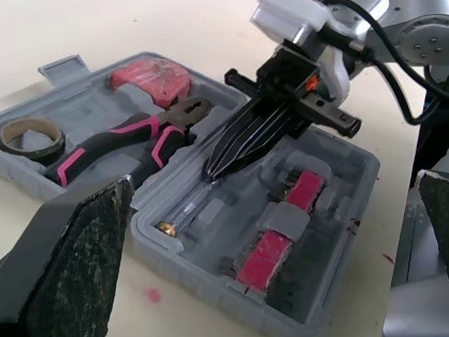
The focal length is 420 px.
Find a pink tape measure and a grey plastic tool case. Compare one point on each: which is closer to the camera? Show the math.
Pink tape measure: at (149, 80), depth ≈ 35.3 cm
Grey plastic tool case: at (339, 184), depth ≈ 31.9 cm
Compare the depths: 31.9 < 35.3
Answer: grey plastic tool case
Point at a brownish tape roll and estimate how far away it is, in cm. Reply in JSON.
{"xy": [32, 154], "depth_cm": 25.4}
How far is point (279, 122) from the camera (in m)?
0.294
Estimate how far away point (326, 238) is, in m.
0.266
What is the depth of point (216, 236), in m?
0.247
